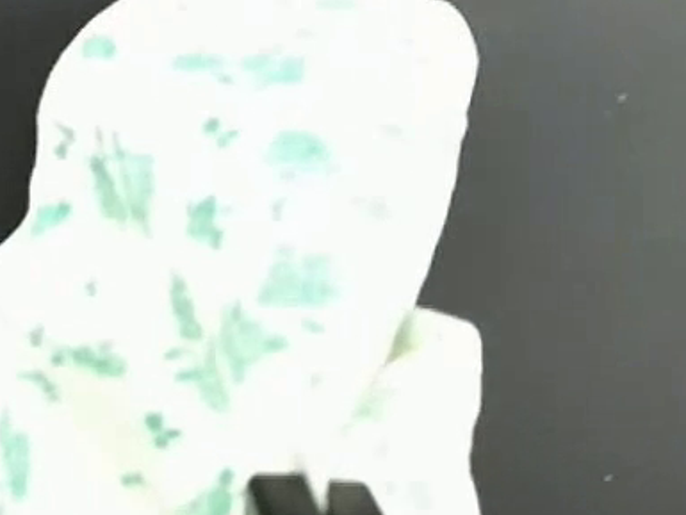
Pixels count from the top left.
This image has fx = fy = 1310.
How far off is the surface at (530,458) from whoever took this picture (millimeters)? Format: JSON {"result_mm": 381}
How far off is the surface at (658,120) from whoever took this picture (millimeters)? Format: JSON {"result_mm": 365}
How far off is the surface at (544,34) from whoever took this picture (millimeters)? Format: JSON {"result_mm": 351}
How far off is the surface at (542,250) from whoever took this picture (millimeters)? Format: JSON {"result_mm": 366}
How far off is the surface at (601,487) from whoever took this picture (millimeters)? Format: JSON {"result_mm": 389}
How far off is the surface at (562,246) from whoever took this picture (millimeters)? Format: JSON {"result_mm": 367}
